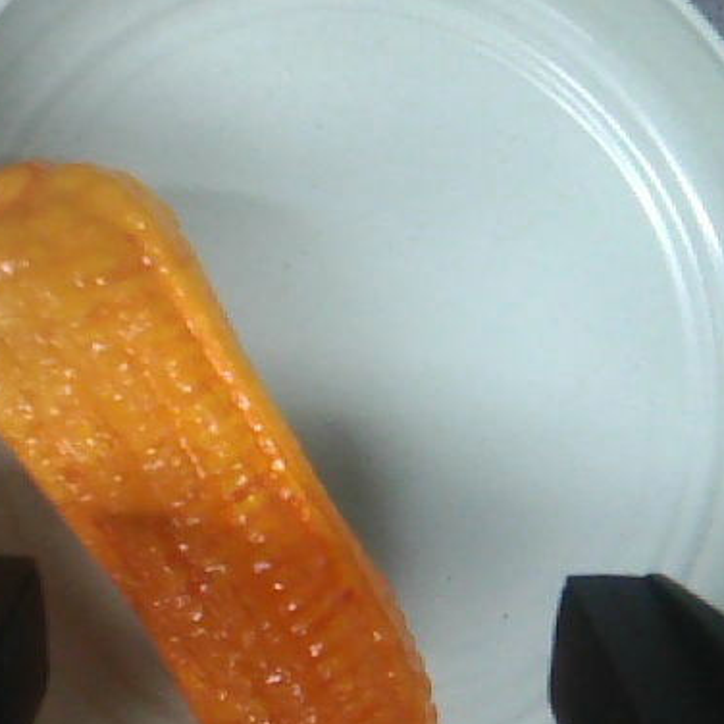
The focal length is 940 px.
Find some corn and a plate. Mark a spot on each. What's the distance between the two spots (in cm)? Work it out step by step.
Corn: at (70, 303), depth ≈ 13.9 cm
Plate: at (507, 233), depth ≈ 21.1 cm
Offset in the image plane ≈ 8.3 cm
Depth offset = 21.1 − 13.9 = 7.2 cm
Total distance = √(offset in the image plane² + depth offset²) = √(8.3² + 7.2²) = 11.0 cm
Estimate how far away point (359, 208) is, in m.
0.201
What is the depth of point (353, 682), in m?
0.150
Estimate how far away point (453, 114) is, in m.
0.207
